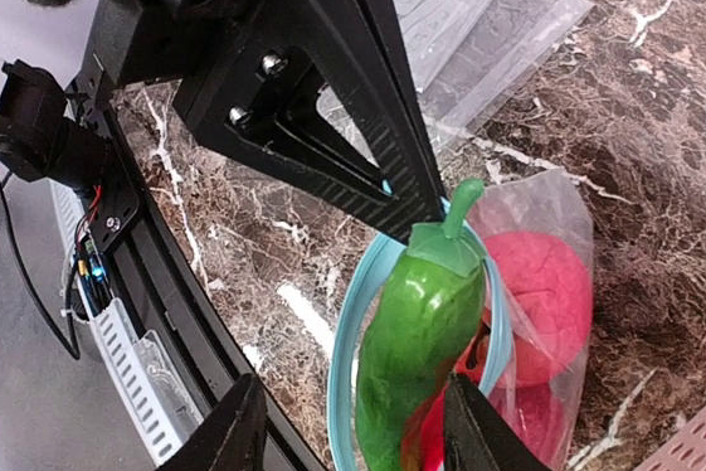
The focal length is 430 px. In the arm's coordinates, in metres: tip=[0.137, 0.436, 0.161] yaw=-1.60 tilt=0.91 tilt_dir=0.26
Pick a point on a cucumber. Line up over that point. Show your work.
Cucumber: at (415, 341)
Spot straight below the gripper: (375, 390)
Offset right in the image ≈ 0.014 m
Offset up in the image ≈ 0.013 m
Image right, in the arm's axes = (cos(yaw), sin(yaw)) = (cos(-1.60), sin(-1.60)) = (-0.029, -1.000)
Image up, in the arm's axes = (-sin(yaw), cos(yaw)) = (1.000, -0.029)
Move = offset right × image right + offset up × image up = 0.014 × (-0.029, -1.000) + 0.013 × (1.000, -0.029) = (0.013, -0.014) m
Target = tip + move = (0.137, 0.436) + (0.013, -0.014) = (0.150, 0.422) m
Distance to move = √(0.013² + (-0.014)²) = 0.019 m
Lined up already (within 0.02 m)? 0.019 < 0.02, so yes
